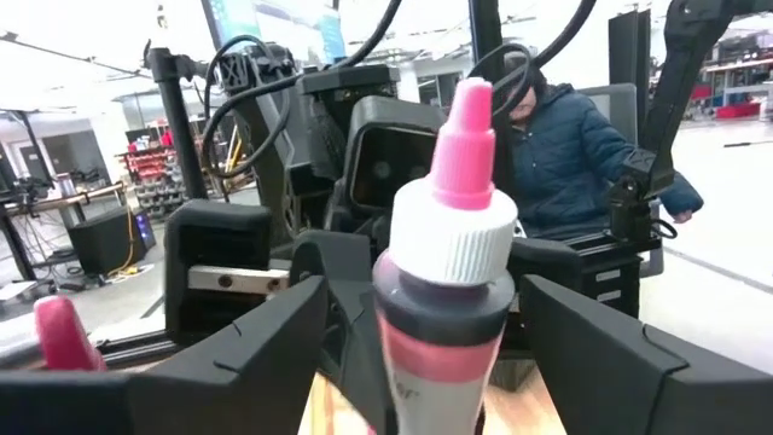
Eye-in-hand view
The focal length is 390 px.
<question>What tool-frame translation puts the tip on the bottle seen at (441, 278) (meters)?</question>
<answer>right 0.001; up 0.016; back 0.023</answer>
